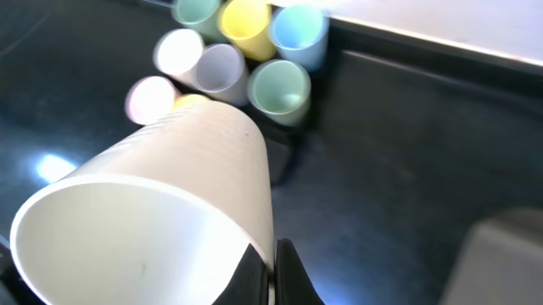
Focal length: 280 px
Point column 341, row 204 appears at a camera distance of 0.38 m.
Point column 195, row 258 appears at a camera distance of 0.12 m.
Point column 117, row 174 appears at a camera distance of 0.07 m.
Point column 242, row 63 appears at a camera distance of 0.37 m.
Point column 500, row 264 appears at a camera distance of 0.32 m.
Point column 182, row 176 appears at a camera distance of 0.07 m.
